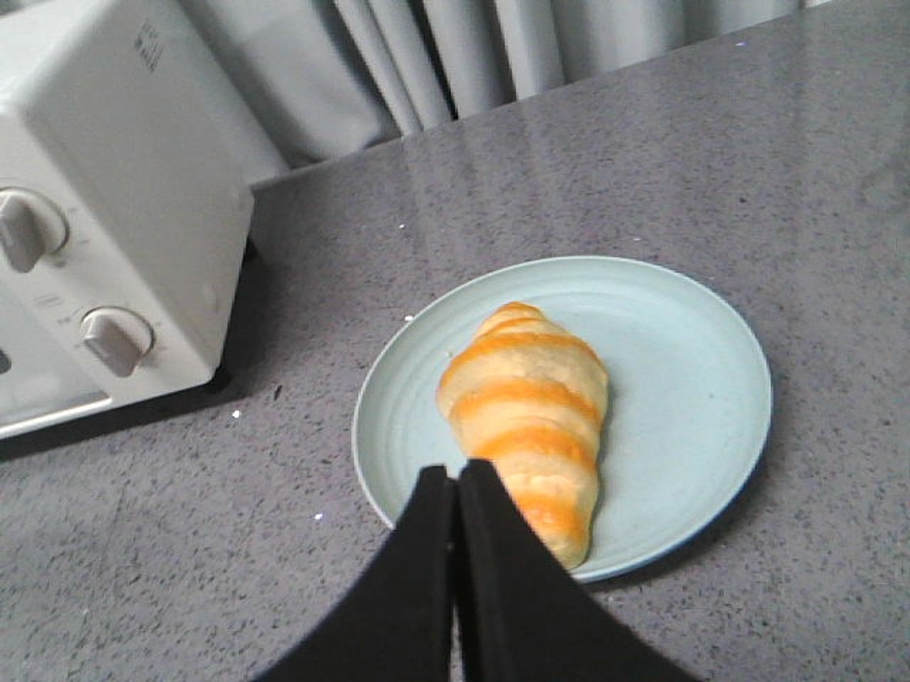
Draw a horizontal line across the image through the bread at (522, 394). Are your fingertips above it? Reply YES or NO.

NO

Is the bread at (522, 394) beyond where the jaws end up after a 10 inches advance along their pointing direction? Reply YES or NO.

NO

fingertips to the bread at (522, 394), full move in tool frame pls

right 1.2 inches, down 2.7 inches and forward 7.2 inches

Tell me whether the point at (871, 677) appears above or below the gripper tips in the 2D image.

below

